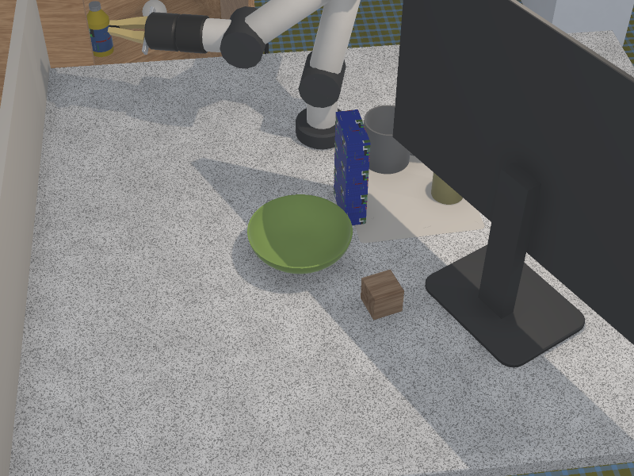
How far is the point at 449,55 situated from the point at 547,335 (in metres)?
0.45

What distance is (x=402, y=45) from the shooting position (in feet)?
5.08

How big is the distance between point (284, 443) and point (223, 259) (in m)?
0.37

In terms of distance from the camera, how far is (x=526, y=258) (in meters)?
1.69

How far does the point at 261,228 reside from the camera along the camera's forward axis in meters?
1.70

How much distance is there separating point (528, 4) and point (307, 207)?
230.6 cm

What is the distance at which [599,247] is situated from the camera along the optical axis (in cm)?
135.0

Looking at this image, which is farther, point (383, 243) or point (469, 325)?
point (383, 243)

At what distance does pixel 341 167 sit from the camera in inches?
66.43

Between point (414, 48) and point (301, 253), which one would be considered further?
point (301, 253)

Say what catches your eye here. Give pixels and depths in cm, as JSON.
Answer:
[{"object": "box", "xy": [351, 165], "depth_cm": 163.9}, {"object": "bowl", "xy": [299, 233], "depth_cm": 171.7}]

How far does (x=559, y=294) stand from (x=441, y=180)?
0.29 m

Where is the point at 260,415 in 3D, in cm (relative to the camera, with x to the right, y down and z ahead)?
(-8.2, 25.6, 145.9)

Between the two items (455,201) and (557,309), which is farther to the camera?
(455,201)

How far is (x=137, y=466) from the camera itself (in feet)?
4.58

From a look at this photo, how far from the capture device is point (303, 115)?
6.222 feet

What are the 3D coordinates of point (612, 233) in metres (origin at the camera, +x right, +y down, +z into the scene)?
(0.385, -0.006, 1.316)

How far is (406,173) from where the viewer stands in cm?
183.5
